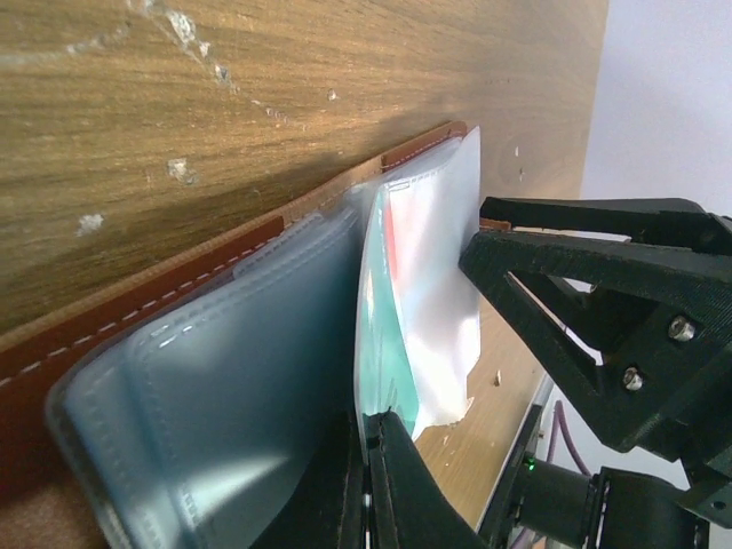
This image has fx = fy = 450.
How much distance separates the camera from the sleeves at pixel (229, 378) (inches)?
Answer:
About 2.6in.
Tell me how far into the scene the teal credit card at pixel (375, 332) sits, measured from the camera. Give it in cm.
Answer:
The teal credit card at pixel (375, 332) sits about 9.1cm away.
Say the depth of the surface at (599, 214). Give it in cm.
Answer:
I'd say 16.4cm.
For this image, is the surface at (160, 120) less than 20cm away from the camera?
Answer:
Yes.
